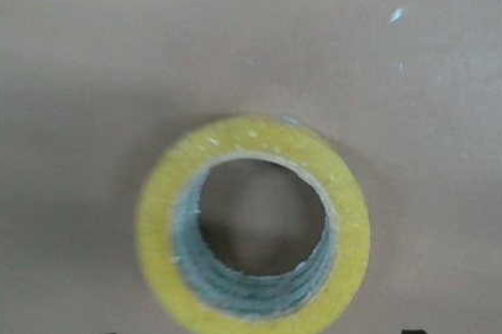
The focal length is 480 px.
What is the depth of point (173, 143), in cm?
25.7
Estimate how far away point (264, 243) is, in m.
0.269
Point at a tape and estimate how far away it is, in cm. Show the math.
Pixel: (238, 309)
Opposite edges: (137, 232), (369, 232)
Span in pixels = 369 - 137 = 232 px
True span: about 10.9 cm
Depth = focal length * true span / span in pixels = 480 * 10.9 / 232 = 22.6 cm
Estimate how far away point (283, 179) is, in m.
0.260
